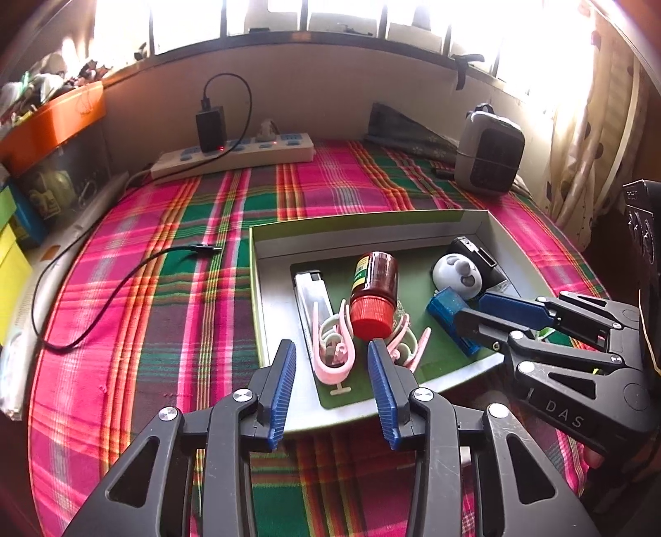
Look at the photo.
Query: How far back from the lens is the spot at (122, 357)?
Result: approximately 0.138 metres
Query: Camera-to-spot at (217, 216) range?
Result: approximately 0.250 metres
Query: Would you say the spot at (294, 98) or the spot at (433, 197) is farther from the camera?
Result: the spot at (294, 98)
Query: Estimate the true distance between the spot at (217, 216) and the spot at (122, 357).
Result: approximately 0.172 metres
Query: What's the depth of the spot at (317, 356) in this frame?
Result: approximately 0.128 metres
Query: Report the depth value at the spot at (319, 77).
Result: approximately 0.335 metres
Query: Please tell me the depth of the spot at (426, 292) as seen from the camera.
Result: approximately 0.197 metres
